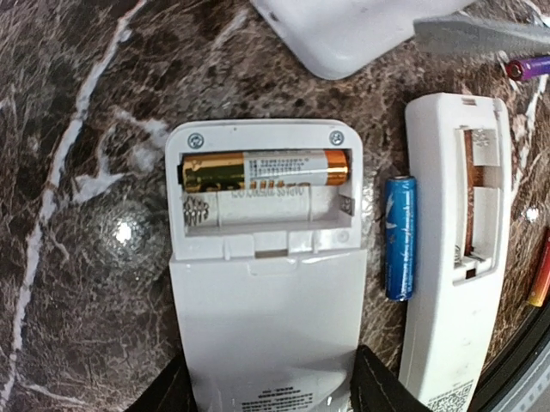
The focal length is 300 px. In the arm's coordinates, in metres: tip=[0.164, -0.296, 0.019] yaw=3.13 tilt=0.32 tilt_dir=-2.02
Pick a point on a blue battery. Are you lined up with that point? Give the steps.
Blue battery: pixel (400, 188)
Where the gripper would land: (274, 363)
Error right in the picture ≈ 0.040 m
Error up in the picture ≈ 0.059 m
Picture right, in the arm's axes = (cos(yaw), sin(yaw)) = (cos(3.13), sin(3.13)) = (-1.000, 0.012)
Picture up, in the arm's axes = (-sin(yaw), cos(yaw)) = (-0.012, -1.000)
Move = error right × picture right + error up × picture up = 0.040 × (-1.000, 0.012) + 0.059 × (-0.012, -1.000) = (-0.041, -0.059) m
Goal = tip + move = (0.164, -0.296) + (-0.041, -0.059) = (0.123, -0.355) m
Length of the move = √((-0.041)² + (-0.059)²) = 0.072 m
Lined up (within 0.02 m)? 0.072 ≥ 0.02, so no
